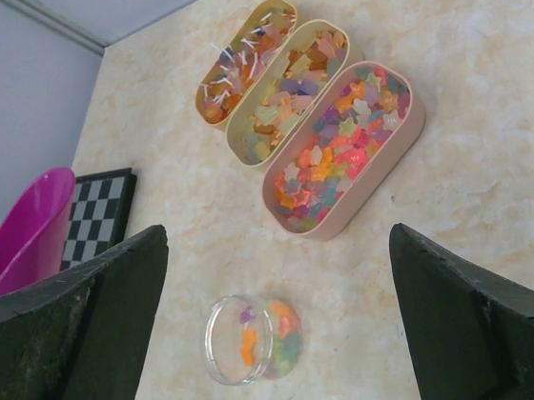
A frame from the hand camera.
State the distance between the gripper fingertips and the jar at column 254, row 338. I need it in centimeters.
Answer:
28.2 centimeters.
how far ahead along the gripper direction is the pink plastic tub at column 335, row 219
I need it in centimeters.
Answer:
14.3 centimeters.
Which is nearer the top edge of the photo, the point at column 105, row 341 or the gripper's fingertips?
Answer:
The gripper's fingertips.
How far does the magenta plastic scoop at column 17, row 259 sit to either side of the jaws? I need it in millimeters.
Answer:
Left by 138 millimeters.
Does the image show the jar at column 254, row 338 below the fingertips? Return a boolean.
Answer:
True.
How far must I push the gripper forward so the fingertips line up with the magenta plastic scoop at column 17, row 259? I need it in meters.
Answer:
0.024 meters.
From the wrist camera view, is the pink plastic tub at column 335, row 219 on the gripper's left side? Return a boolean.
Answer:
False
